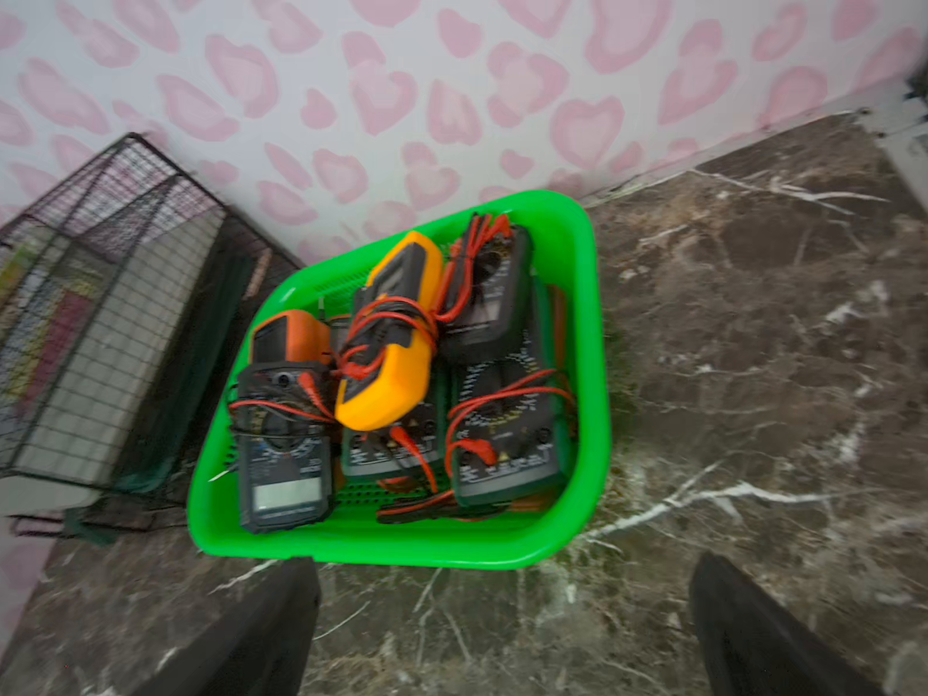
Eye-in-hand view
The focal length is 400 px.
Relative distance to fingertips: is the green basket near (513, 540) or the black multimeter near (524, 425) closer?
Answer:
the green basket
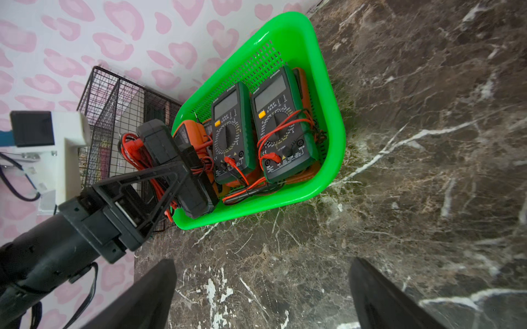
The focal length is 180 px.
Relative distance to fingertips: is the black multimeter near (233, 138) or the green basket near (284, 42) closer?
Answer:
the black multimeter
